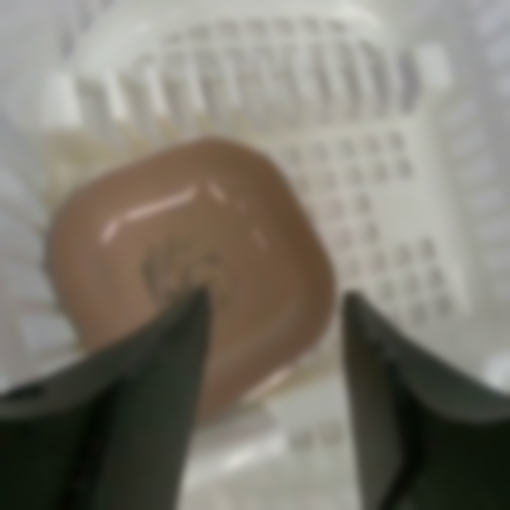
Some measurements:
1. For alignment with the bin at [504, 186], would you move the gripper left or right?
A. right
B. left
A. right
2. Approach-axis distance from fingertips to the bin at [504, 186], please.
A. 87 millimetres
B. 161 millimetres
B. 161 millimetres
